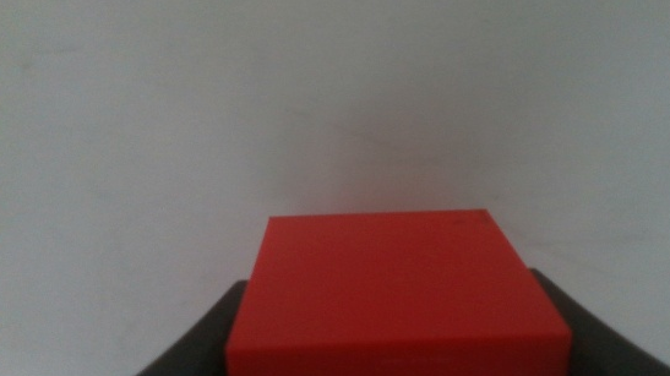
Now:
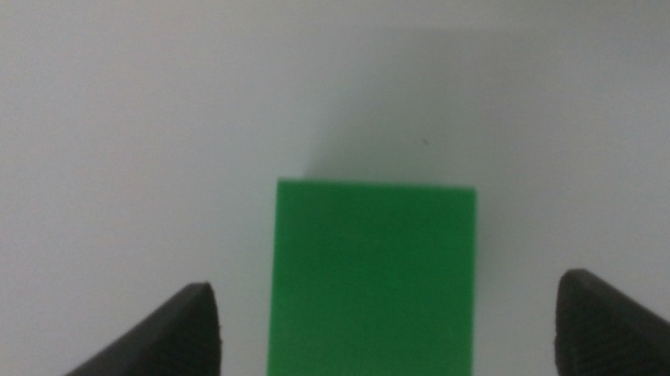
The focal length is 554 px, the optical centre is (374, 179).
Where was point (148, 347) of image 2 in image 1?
on the gripper
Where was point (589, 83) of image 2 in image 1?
out of view
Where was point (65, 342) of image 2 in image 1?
out of view
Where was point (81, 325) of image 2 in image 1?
out of view
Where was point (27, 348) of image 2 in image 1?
out of view
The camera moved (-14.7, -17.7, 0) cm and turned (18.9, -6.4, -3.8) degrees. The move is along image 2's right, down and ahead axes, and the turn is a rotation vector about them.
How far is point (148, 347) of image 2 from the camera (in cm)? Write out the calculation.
Same point in image 1: it moves with the camera, so can't triangulate
Depth: about 9.0 cm
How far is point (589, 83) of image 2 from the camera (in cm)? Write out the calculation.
Same point in image 1: out of view, so can't triangulate
Depth: about 19.3 cm
